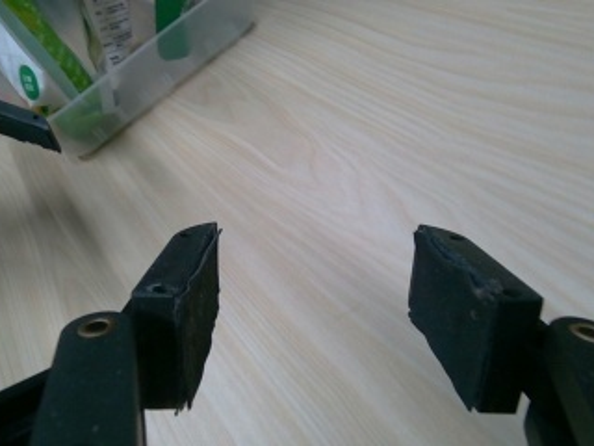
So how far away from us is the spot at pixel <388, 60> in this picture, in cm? 30
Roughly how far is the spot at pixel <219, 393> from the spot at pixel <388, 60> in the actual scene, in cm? 25
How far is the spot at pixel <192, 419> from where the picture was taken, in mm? 198
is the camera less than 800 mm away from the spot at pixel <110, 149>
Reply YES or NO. YES
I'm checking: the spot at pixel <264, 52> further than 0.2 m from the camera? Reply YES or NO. YES
